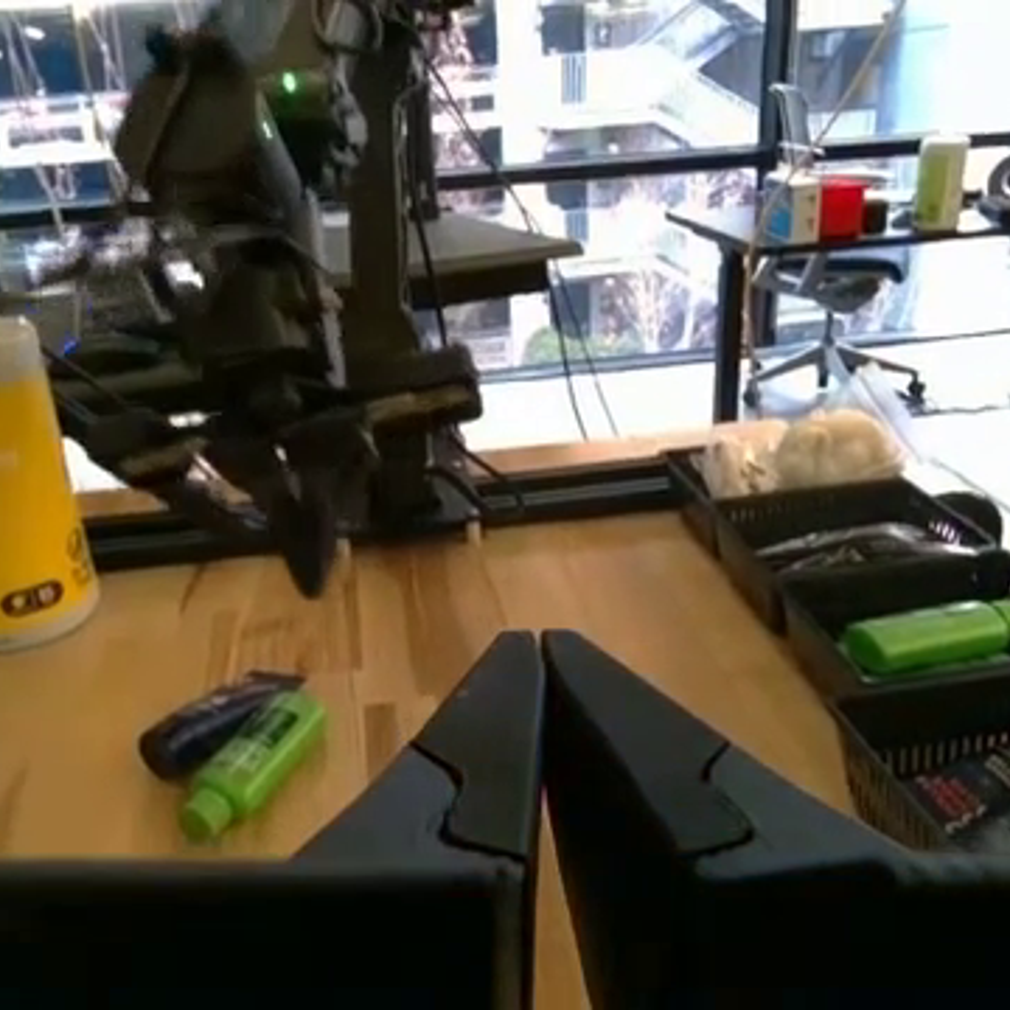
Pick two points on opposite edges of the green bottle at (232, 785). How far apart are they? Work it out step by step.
Real size ≈ 9.8 cm
Edge pixels: (185, 833), (316, 702)
Size in pixels = √((316 - 185)² + (833 - 702)²) = 185 px
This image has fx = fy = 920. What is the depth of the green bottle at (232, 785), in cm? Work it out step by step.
Distance from the camera = focal length × real size / size in pixels = 920 × 9.8 / 185 = 48.7 cm
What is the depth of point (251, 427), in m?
0.41
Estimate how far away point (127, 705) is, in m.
0.56
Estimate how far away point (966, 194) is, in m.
2.44
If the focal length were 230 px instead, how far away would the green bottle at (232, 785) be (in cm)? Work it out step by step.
Distance from the camera = focal length × real size / size in pixels = 230 × 9.8 / 185 = 12.2 cm
